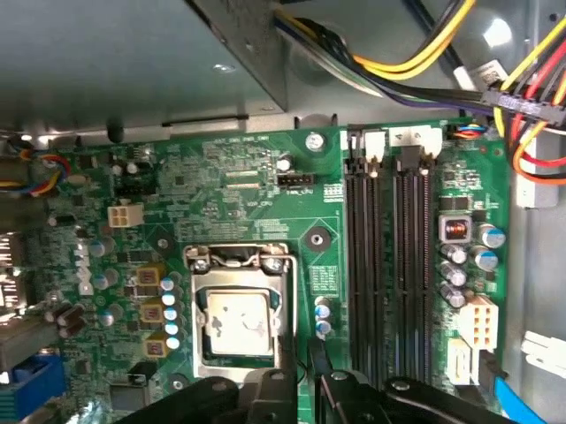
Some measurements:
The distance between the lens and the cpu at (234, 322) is 16 cm.
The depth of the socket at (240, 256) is 16 cm.
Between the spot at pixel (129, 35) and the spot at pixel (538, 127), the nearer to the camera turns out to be the spot at pixel (129, 35).
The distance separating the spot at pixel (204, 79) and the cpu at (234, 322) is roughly 11 cm.
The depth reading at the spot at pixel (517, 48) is 14 cm.
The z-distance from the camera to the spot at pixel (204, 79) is 10 cm.
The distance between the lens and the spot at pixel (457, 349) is 15 cm.
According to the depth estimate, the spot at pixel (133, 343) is 18 cm from the camera.
